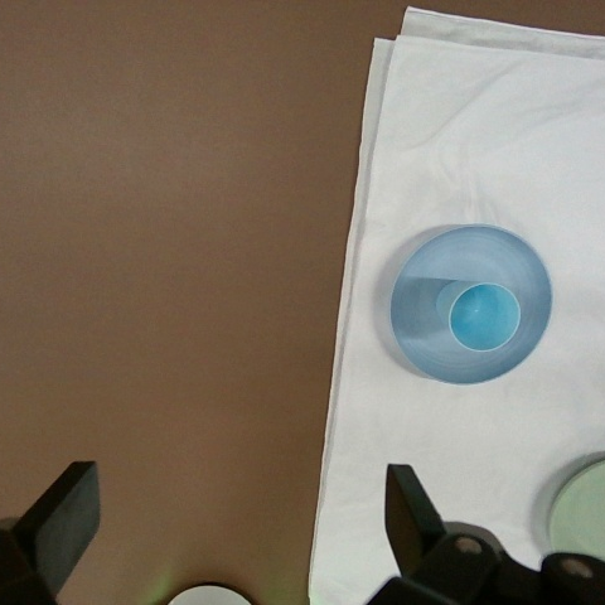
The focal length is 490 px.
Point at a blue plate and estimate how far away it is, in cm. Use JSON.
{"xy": [472, 252], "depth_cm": 59.6}
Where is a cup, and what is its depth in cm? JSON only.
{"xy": [479, 311], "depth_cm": 56.7}
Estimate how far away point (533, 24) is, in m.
0.550
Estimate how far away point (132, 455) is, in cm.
65.3
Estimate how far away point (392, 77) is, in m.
0.562
